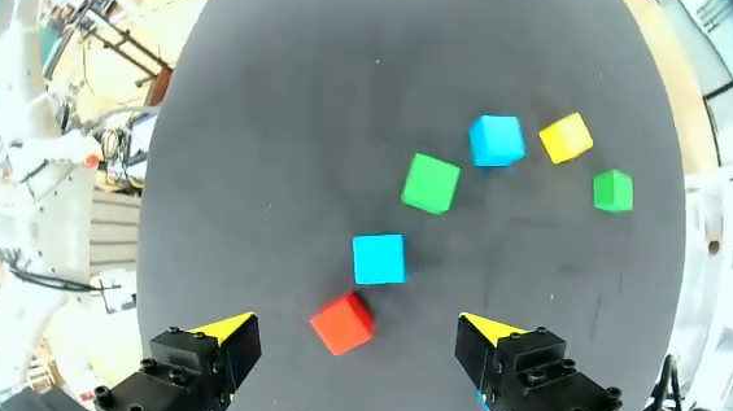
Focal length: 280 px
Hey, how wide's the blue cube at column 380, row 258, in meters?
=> The blue cube at column 380, row 258: about 0.031 m.
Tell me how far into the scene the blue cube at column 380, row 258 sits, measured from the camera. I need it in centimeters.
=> That's 16.5 cm.
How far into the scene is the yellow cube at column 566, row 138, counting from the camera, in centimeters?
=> It's about 16.3 cm away.
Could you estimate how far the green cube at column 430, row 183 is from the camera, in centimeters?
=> The camera is 16.5 cm from the green cube at column 430, row 183.
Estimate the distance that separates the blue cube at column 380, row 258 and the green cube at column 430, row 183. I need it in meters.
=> 0.055 m
